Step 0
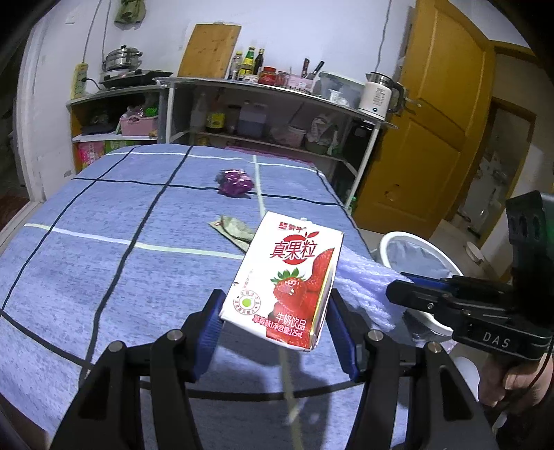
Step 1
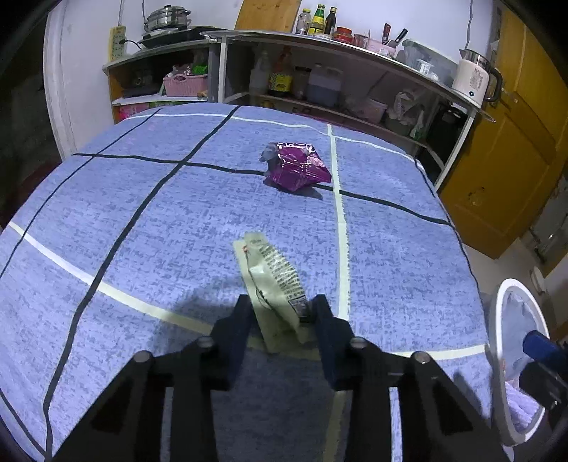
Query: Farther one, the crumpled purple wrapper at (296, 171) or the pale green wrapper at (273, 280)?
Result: the crumpled purple wrapper
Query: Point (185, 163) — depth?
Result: 21.0cm
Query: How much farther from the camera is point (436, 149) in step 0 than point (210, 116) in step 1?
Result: 68.2cm
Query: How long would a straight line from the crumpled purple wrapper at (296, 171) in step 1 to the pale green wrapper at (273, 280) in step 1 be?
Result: 9.5cm
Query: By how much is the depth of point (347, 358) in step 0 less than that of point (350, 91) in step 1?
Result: 83.5cm
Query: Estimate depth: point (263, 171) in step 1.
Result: 21.1cm
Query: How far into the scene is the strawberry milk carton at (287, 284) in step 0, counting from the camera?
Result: 11.0cm
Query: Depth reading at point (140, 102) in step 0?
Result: 79.9cm
